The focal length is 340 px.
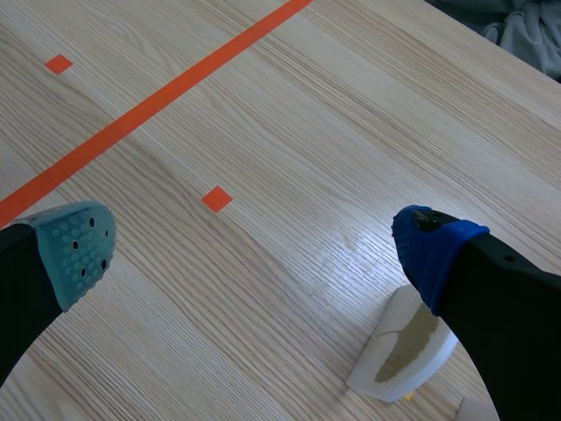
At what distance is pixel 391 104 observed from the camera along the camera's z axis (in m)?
0.370

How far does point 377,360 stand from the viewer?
233 millimetres

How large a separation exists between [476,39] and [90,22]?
1.506ft

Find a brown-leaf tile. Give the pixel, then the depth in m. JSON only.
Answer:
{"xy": [398, 355], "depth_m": 0.214}

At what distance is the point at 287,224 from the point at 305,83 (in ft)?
0.534

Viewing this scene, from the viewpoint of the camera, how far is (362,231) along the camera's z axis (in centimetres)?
30.6

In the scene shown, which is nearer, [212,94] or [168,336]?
[168,336]

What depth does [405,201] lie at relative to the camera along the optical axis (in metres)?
0.324

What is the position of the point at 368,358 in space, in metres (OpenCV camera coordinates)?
(0.060, 0.108, 0.248)

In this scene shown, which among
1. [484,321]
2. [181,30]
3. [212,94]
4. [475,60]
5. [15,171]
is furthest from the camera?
[475,60]

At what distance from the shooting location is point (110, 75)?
0.341 meters

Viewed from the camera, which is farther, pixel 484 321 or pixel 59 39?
pixel 59 39

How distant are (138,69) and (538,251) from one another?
432mm

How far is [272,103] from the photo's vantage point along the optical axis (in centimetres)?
35.1

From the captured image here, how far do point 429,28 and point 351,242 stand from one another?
12.28 inches

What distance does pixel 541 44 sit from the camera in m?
0.558

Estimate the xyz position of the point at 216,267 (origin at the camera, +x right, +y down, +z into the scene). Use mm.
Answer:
(-56, 48, 279)

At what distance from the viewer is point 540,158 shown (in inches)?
14.38
